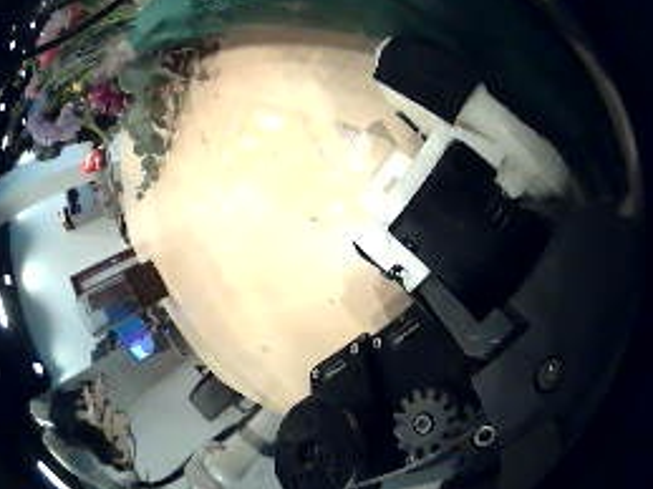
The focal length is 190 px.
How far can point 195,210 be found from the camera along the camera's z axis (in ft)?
0.491

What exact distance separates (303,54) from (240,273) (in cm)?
15.7

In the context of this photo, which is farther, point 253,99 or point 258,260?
point 258,260

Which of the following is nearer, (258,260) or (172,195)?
(258,260)

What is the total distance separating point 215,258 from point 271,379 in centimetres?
20.8

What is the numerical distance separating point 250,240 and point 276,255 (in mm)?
24

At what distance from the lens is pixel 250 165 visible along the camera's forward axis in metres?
0.098

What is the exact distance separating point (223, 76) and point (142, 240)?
1.766 feet

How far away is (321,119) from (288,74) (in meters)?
0.030

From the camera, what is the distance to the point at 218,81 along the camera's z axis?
8.2 cm

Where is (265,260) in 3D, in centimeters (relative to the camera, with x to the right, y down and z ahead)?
(-4.1, 1.2, 12.7)

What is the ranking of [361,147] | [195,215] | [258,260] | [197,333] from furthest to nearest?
[197,333] > [195,215] > [258,260] > [361,147]

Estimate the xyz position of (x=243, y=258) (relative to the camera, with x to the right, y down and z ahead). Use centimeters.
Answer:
(-6.4, 1.2, 13.9)

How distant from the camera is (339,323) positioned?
11.9 cm

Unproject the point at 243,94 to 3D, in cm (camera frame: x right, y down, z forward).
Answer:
(-4.4, -8.4, 8.0)

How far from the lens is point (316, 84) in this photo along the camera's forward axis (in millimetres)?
64

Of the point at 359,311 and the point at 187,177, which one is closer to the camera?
the point at 359,311

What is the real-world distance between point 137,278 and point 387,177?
0.576 m

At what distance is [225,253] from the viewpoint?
0.493ft

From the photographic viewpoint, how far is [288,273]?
0.121 metres

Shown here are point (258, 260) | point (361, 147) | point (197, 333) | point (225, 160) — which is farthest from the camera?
point (197, 333)

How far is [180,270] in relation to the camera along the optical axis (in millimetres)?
251

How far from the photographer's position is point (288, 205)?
0.322 feet
